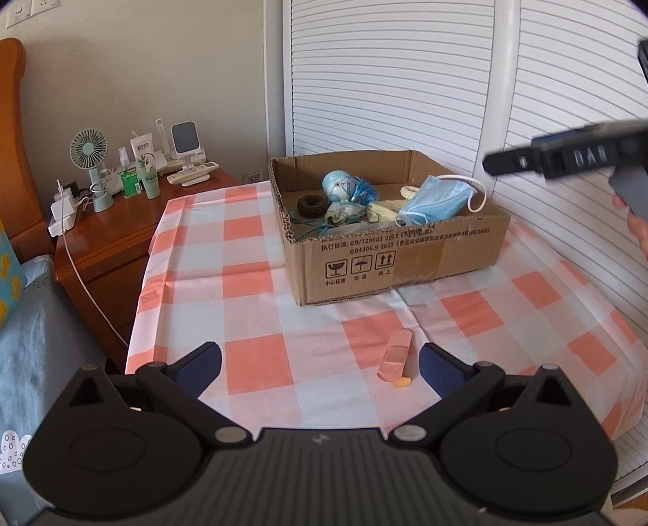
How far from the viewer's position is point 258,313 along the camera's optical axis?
11.55 inches

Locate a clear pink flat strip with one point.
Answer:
[395,356]

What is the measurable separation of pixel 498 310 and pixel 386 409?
17.3cm

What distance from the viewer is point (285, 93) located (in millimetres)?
960

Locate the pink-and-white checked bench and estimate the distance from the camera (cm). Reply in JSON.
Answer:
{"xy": [250, 285], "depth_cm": 32.4}

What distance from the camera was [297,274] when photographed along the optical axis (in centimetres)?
26.9

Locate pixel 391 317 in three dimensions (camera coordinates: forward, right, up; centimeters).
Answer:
(28.8, 6.6, -5.2)

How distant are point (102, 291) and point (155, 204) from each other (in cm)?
22.8

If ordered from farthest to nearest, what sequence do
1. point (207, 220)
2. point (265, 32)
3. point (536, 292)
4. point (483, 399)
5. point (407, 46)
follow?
point (265, 32)
point (407, 46)
point (207, 220)
point (536, 292)
point (483, 399)

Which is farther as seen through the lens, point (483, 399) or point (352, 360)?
point (352, 360)

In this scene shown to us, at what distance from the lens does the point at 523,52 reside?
0.34 m

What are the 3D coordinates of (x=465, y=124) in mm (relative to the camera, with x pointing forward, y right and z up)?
(537, 294, 289)

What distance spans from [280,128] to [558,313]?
103.7 cm

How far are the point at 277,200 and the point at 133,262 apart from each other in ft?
1.34

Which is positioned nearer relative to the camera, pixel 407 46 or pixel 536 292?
pixel 536 292

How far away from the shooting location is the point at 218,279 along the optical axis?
328mm

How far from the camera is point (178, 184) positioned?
27.35 inches

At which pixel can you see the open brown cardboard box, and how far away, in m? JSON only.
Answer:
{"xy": [402, 260], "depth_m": 0.291}

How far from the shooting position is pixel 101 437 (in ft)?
0.15

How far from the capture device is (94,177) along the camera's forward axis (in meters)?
0.57
